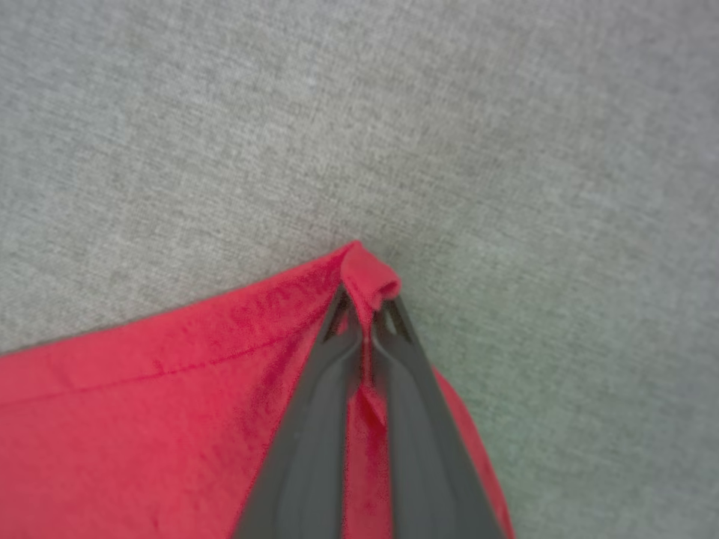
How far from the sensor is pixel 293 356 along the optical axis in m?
0.095

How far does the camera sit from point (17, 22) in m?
0.084

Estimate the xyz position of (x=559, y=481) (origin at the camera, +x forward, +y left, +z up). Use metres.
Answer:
(0.105, -0.059, -0.063)

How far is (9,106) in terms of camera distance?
3.42 inches

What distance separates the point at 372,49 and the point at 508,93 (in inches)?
1.37

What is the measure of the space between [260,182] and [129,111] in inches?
1.41

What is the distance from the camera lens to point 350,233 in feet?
0.303

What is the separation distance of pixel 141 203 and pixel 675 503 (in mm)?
178

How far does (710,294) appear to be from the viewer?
0.097 meters

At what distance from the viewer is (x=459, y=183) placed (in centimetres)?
9.1

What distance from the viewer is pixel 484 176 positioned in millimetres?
91

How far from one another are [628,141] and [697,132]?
0.78 inches

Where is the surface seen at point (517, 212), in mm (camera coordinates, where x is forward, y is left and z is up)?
(92, -40, 15)

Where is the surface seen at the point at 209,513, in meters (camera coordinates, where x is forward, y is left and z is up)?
(0.099, 0.041, -0.067)

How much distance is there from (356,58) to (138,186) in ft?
0.203

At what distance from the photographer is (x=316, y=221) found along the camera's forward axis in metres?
0.092

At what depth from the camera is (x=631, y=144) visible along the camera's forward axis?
0.297 feet

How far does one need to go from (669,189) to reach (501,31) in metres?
0.060
